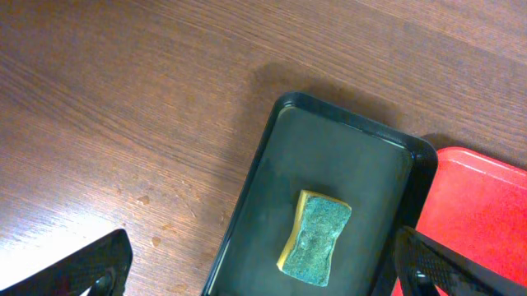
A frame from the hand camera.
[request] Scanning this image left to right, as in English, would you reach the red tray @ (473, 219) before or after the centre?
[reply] After
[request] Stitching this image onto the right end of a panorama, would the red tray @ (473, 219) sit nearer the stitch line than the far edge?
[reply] No
